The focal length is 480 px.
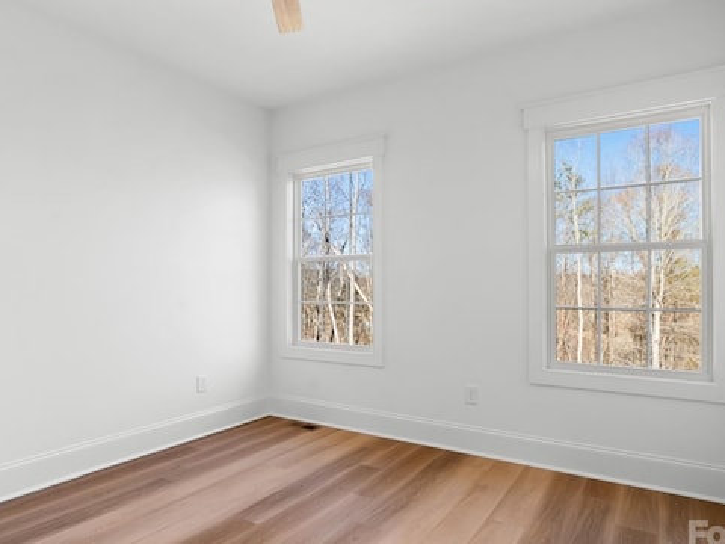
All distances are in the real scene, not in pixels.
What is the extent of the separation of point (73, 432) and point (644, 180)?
3.80m

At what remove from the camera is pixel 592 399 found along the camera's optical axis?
2923 millimetres

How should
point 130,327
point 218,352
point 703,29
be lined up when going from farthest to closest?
1. point 218,352
2. point 130,327
3. point 703,29

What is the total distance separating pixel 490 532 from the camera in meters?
2.21

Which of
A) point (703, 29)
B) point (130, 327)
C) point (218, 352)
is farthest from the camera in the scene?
point (218, 352)

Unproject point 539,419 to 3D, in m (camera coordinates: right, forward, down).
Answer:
(1.15, 3.08, 0.95)

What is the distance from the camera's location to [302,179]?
439 cm

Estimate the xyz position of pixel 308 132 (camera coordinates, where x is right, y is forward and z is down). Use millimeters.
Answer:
(-466, 4198, -1206)

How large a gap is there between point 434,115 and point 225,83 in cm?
168

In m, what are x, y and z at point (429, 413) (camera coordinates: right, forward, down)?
(0.49, 3.48, 1.04)

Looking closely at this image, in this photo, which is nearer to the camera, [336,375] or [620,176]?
[620,176]

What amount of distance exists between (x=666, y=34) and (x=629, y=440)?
2.36 metres

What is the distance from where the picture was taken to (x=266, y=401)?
4.29 meters

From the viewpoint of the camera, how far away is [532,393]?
311cm

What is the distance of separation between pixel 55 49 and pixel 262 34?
1.23m

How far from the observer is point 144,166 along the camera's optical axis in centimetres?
338

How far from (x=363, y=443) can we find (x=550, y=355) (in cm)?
146

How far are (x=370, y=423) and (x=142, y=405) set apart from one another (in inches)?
65.8

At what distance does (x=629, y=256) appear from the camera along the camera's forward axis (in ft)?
9.66

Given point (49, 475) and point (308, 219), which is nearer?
point (49, 475)

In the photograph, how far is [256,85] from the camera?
3895mm

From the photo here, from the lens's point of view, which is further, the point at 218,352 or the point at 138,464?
the point at 218,352

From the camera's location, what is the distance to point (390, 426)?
11.9ft
